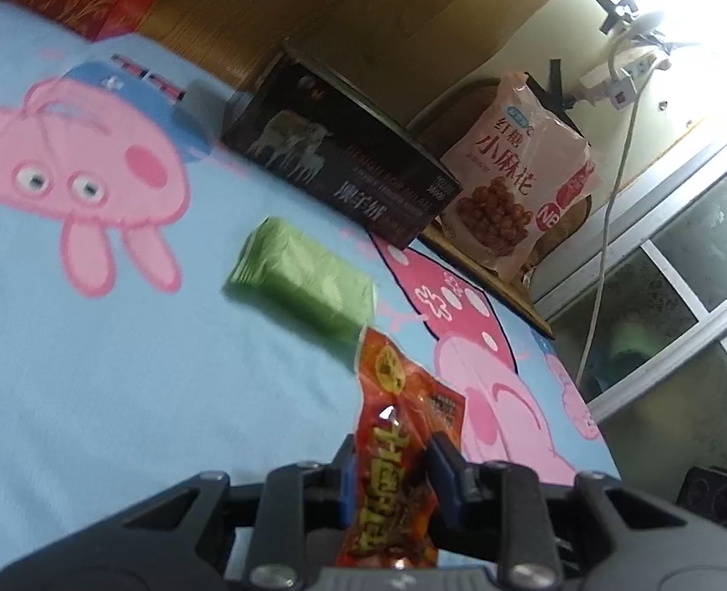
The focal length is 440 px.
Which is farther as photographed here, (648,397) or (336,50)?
(648,397)

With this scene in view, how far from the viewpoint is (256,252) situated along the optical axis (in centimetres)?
22.2

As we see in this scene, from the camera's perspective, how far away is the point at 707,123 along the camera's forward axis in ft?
1.96

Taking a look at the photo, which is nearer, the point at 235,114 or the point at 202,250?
the point at 202,250

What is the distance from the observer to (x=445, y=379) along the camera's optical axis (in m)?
0.30

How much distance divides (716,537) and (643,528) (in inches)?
0.72

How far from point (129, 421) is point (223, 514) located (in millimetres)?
65

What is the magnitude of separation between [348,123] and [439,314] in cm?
17.4

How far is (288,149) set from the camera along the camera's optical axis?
322mm

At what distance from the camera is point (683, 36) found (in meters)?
0.46

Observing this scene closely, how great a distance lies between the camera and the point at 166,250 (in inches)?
7.51

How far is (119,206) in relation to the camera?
0.18 metres

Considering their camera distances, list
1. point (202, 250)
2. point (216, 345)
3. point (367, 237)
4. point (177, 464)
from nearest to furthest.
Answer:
1. point (177, 464)
2. point (216, 345)
3. point (202, 250)
4. point (367, 237)

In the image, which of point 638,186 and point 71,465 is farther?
point 638,186

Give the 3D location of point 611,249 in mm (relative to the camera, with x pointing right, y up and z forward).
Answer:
(459, 96, 726)

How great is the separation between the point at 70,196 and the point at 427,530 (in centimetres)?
20.1

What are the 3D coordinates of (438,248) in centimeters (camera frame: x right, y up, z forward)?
(8.5, 5.4, 49.8)

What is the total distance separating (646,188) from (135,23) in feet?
2.71

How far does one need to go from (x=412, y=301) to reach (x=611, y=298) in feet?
1.82

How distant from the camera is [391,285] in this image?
0.34 meters

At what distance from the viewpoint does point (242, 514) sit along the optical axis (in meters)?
0.09

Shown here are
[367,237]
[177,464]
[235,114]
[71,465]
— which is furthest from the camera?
[367,237]

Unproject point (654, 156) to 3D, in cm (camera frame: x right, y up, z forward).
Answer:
(53.1, 27.7, 66.0)
